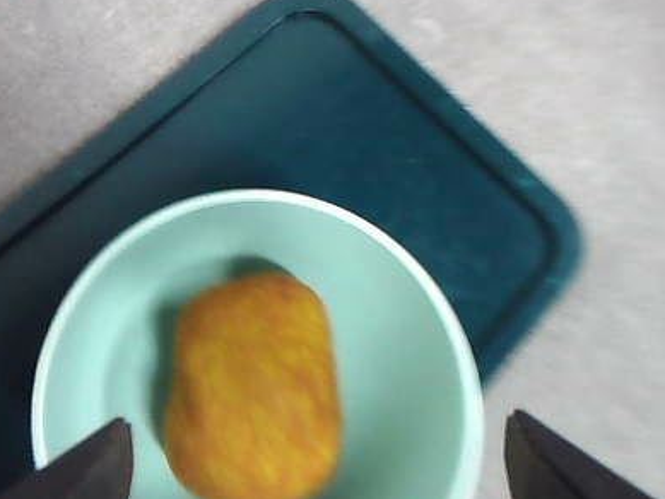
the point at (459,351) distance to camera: 231 mm
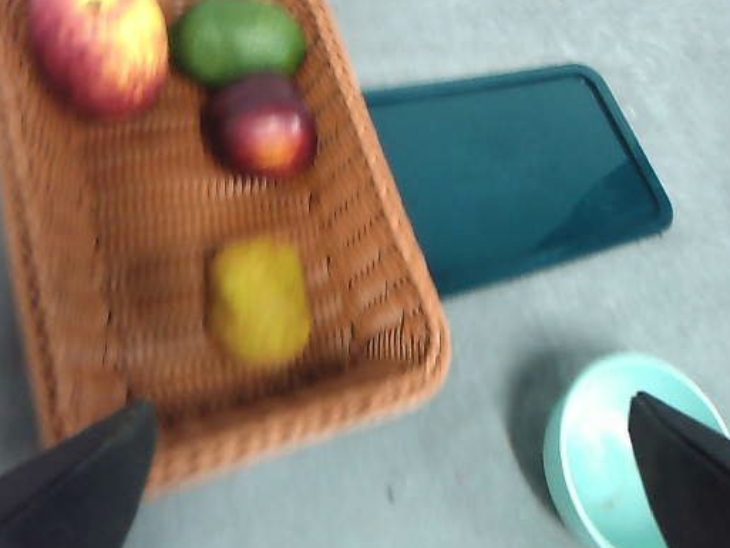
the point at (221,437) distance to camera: 301 mm
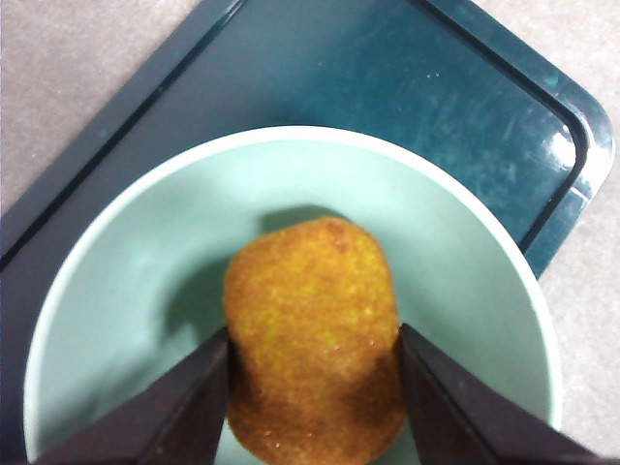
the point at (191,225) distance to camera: 128 mm
